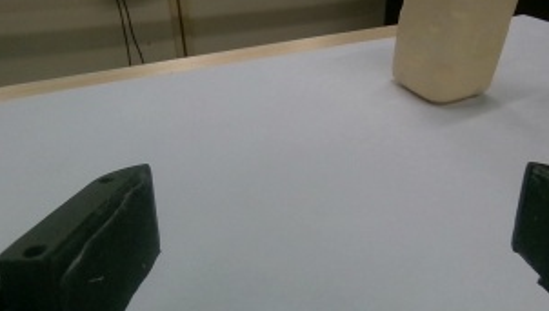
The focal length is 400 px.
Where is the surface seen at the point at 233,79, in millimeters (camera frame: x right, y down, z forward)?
(-44, -82, 429)

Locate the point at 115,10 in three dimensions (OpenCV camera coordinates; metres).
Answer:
(-0.536, -0.492, 1.356)

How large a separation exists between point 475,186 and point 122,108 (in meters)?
0.312

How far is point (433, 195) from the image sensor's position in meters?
0.268

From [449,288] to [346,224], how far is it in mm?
69

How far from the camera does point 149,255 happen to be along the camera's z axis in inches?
3.55

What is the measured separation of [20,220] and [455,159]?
1.013 ft

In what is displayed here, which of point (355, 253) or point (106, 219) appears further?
point (355, 253)

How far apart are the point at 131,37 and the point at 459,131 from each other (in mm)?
1334

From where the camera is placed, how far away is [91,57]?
54.81 inches

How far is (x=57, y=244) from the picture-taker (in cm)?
6.2

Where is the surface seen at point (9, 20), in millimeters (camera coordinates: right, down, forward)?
(-806, -411, 1238)

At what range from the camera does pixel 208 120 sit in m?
0.356

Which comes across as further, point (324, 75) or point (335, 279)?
point (324, 75)

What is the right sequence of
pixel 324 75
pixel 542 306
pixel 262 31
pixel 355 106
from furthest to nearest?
pixel 262 31 > pixel 324 75 > pixel 355 106 > pixel 542 306

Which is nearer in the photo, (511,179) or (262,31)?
(511,179)

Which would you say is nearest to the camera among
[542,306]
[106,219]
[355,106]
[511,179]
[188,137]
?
[106,219]

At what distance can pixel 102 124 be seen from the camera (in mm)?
354

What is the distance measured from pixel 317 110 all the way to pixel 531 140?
0.188 m

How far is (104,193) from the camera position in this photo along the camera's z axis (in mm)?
79

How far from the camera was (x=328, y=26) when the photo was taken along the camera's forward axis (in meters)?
1.815

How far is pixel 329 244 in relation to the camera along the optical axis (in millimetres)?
234

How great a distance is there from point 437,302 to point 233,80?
0.304 metres
